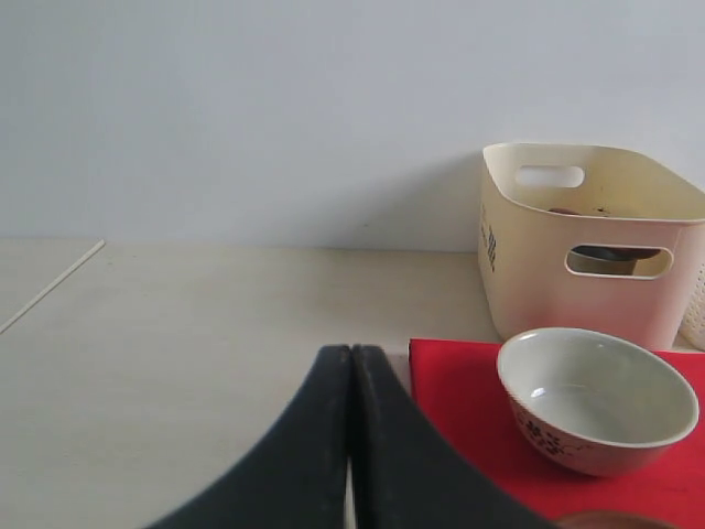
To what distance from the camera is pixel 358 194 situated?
678mm

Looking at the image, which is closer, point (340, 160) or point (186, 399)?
point (186, 399)

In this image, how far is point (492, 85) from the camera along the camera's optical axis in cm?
61.6

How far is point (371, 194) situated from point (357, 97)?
0.120 meters

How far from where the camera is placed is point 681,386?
36.9 cm

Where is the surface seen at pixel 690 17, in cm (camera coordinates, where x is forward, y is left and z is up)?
(57.2, -35.5, 23.3)

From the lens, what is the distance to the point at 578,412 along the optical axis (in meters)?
0.407

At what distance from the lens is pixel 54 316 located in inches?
21.92

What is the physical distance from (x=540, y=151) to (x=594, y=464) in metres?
0.393

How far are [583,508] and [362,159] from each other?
437 mm

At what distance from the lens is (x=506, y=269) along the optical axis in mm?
505

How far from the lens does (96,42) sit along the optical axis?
0.624 metres

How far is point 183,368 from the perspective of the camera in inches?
18.90

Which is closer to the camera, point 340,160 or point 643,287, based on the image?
point 643,287

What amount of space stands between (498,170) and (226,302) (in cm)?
34.6

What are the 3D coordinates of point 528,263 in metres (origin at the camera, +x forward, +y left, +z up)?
(0.474, -0.155, -0.021)

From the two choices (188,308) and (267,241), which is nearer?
(188,308)

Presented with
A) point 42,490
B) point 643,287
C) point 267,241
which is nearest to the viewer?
point 42,490

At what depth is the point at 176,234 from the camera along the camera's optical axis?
71.7 cm

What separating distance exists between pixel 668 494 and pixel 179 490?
0.316m

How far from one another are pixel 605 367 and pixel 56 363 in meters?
0.460

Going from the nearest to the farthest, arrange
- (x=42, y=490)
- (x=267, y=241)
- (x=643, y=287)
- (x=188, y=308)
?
(x=42, y=490) < (x=643, y=287) < (x=188, y=308) < (x=267, y=241)

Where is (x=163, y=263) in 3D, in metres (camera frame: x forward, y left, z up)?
(0.667, 0.229, -0.029)
